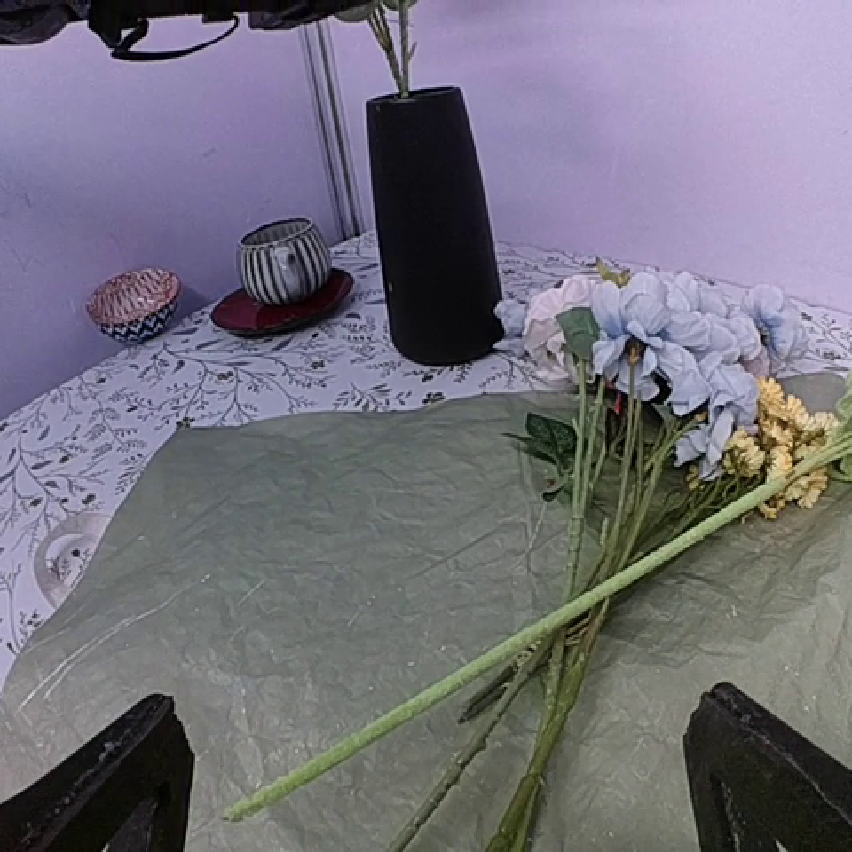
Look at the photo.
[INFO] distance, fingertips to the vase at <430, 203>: 38.4 cm
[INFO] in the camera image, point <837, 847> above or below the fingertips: below
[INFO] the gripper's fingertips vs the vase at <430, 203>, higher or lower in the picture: lower
